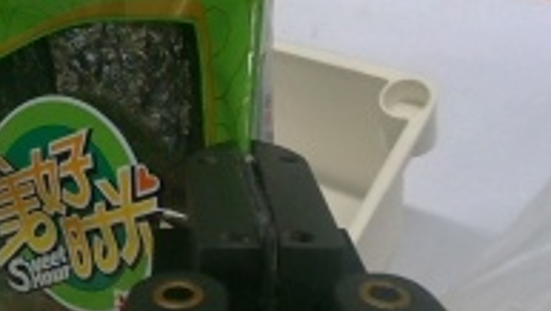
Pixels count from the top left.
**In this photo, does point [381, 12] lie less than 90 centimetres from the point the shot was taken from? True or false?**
True.

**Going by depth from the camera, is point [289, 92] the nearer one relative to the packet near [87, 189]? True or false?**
False.

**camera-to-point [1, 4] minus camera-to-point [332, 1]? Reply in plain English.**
Roughly -24.6 centimetres.

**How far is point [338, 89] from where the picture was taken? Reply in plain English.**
Roughly 24.6 centimetres.

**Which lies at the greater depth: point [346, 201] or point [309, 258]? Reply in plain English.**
I think point [346, 201].

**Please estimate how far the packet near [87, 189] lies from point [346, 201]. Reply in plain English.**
About 17.9 centimetres.

